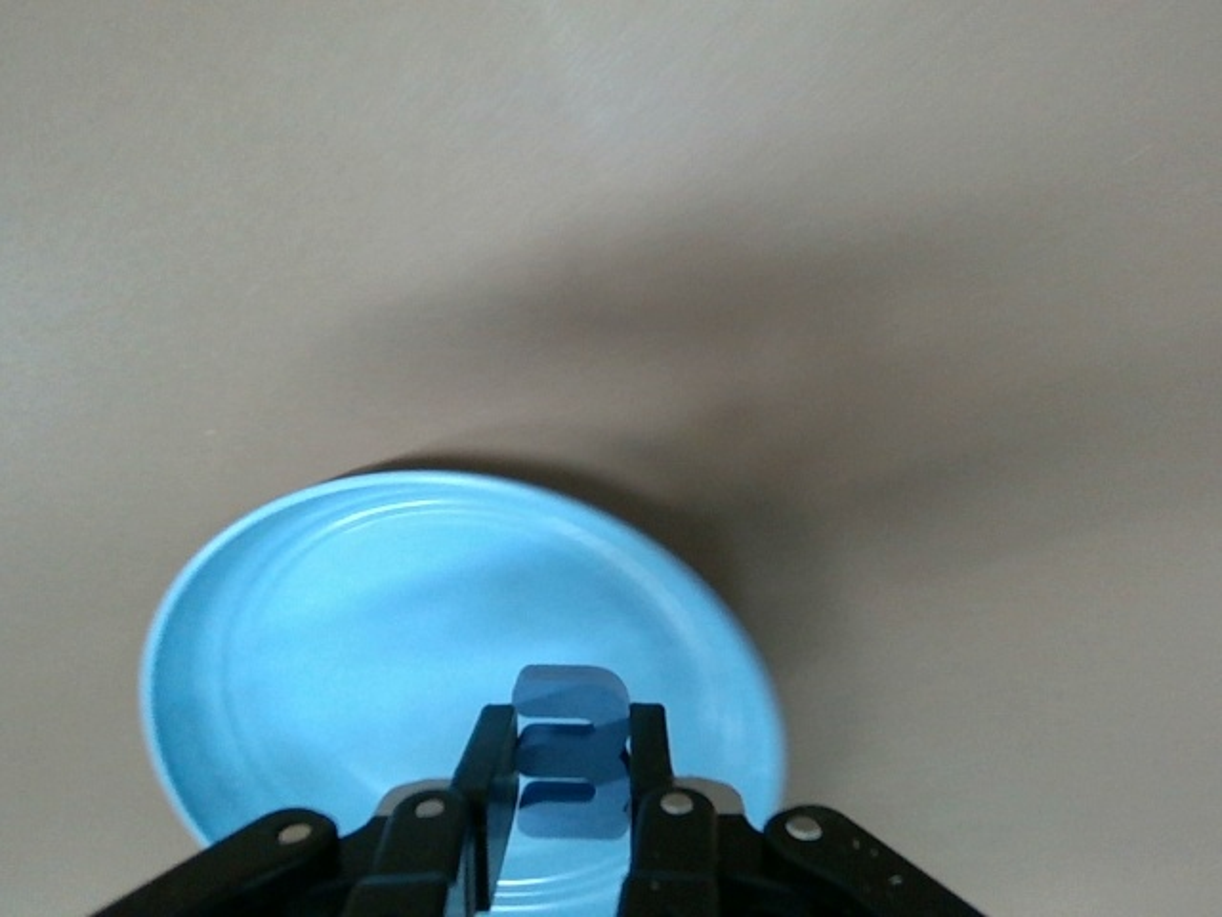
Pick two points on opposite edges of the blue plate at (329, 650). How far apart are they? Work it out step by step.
Physical span ≈ 17.8 cm
Opposite edges: (144, 662), (747, 641)
Span in the image = √((747 - 144)² + (662 - 641)²) = 603 px
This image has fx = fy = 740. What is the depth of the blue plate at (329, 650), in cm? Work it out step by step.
Distance from the camera = focal length × physical span / span in the image = 740 × 17.8 / 603 = 21.8 cm
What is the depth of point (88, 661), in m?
0.254
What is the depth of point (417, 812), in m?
0.115
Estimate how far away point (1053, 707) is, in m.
0.235
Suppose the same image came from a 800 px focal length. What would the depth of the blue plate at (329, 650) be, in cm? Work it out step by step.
Distance from the camera = focal length × physical span / span in the image = 800 × 17.8 / 603 = 23.6 cm
